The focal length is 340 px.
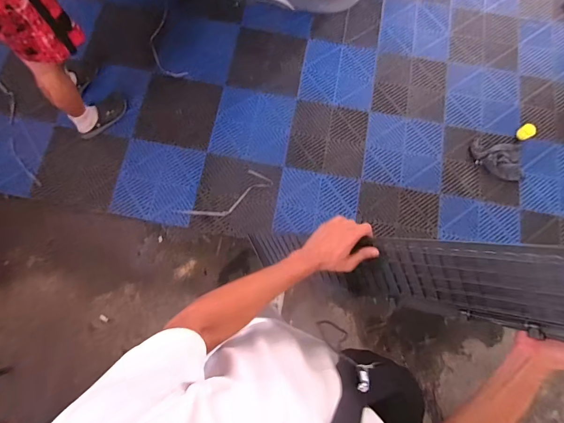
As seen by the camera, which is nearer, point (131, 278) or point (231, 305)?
point (231, 305)

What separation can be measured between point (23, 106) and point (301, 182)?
140.8cm

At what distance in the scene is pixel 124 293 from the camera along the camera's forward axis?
60.28 inches

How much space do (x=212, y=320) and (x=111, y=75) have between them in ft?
5.203

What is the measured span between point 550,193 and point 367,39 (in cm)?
122.5

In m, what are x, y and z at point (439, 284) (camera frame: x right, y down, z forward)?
(0.276, 0.127, 0.595)

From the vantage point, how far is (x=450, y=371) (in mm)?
1445

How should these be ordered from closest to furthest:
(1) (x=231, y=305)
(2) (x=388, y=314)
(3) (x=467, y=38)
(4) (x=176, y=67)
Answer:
(1) (x=231, y=305), (2) (x=388, y=314), (4) (x=176, y=67), (3) (x=467, y=38)

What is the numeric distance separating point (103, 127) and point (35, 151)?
0.326 metres

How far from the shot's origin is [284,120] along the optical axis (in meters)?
1.752

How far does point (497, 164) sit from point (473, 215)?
0.298 m

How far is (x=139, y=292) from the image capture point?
155.4 centimetres

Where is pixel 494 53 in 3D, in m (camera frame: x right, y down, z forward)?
(1.185, -0.879, 1.898)

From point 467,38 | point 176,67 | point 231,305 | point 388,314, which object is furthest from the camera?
point 467,38

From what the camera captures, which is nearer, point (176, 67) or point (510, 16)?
point (176, 67)

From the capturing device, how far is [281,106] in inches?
69.63

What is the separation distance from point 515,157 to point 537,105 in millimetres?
338

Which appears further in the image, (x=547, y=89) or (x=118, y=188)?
(x=547, y=89)

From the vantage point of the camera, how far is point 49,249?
1.575 metres

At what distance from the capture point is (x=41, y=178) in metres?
1.598

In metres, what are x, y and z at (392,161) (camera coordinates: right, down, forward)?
(0.562, -0.252, 1.724)

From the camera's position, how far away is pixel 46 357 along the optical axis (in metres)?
1.376

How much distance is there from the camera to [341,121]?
1.771m
